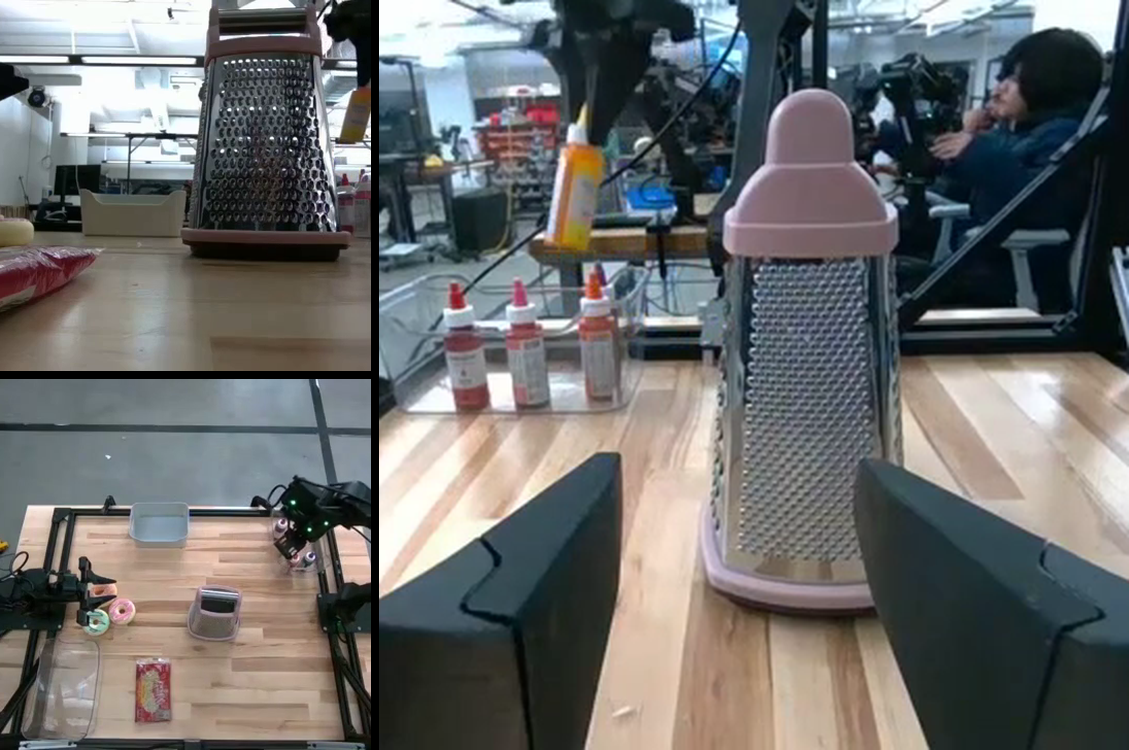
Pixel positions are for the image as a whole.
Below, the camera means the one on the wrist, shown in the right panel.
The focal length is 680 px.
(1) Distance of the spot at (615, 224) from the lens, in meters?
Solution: 2.001 meters
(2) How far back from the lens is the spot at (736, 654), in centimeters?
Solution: 33.2 centimeters
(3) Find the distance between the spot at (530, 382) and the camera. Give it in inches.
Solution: 24.6 inches
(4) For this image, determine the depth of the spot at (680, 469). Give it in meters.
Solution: 0.519 meters
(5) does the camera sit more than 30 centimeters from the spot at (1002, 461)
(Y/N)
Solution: Y
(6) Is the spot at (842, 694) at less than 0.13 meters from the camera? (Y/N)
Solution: N
